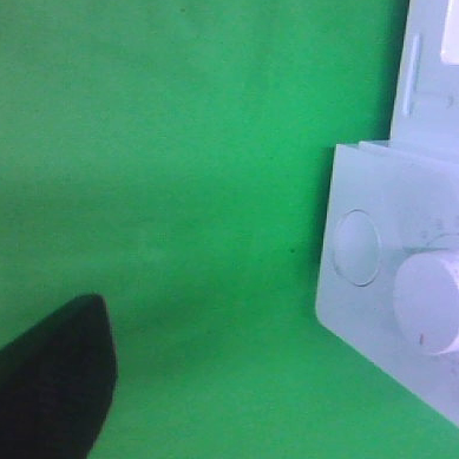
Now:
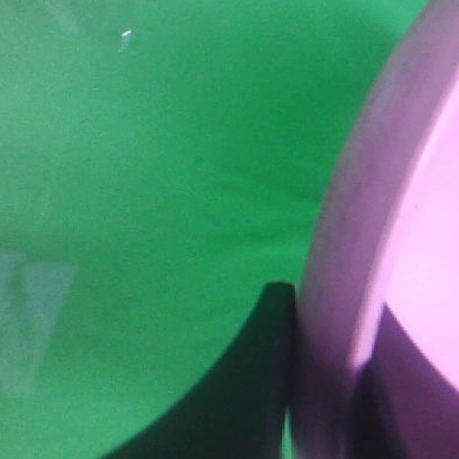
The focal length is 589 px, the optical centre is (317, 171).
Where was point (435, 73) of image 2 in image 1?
moved
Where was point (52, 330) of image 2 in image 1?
out of view
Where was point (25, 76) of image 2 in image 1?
out of view
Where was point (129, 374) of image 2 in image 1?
out of view
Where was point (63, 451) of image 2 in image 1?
out of view
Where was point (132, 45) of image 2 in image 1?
out of view
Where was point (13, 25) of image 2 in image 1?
out of view
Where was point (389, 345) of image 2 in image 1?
on the gripper
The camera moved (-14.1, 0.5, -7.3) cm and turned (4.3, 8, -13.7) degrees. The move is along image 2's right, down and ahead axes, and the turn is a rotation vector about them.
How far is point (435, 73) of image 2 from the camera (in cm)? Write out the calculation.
Match in image 1: it moved, so can't triangulate
Estimated depth ≈ 8.3 cm
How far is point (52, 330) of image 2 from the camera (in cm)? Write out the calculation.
Match in image 1: out of view, so can't triangulate
Estimated depth ≈ 23.5 cm
